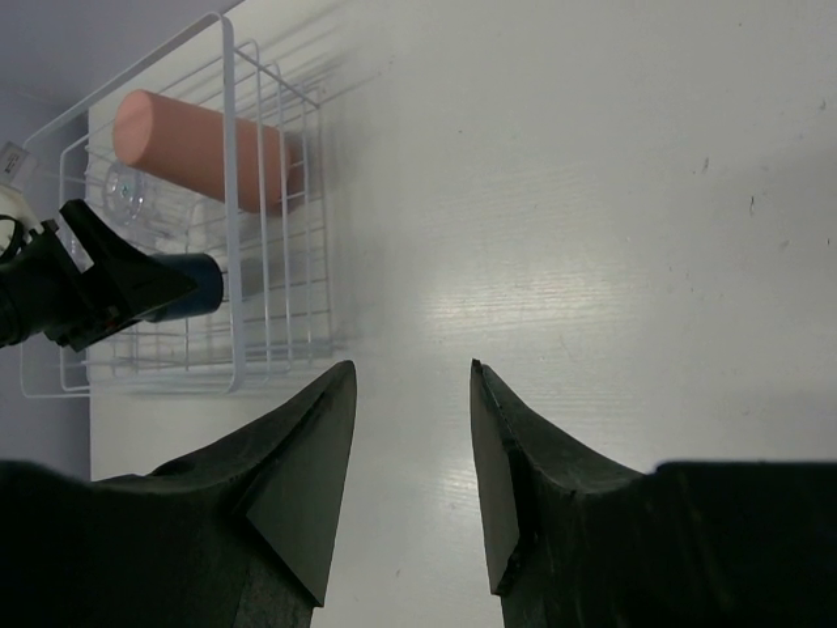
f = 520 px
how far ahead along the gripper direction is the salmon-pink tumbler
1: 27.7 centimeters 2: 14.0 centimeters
1

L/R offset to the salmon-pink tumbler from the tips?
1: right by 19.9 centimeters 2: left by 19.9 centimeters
2

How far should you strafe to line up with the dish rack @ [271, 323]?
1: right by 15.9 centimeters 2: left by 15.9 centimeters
2

